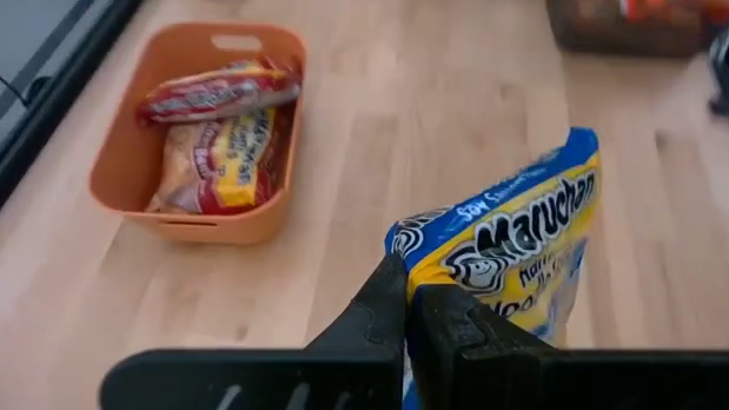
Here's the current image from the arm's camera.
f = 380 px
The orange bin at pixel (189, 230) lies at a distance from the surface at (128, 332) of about 9.9 cm.
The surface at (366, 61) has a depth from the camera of 45.7 cm.
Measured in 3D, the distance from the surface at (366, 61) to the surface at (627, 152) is 30.6 cm.
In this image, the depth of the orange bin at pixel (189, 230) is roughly 29.2 cm.
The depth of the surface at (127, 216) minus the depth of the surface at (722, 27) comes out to -17.2 cm.
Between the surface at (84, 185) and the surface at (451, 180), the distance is 35.5 cm.
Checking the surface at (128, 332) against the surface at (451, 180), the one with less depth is the surface at (128, 332).
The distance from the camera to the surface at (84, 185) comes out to 36.6 cm.
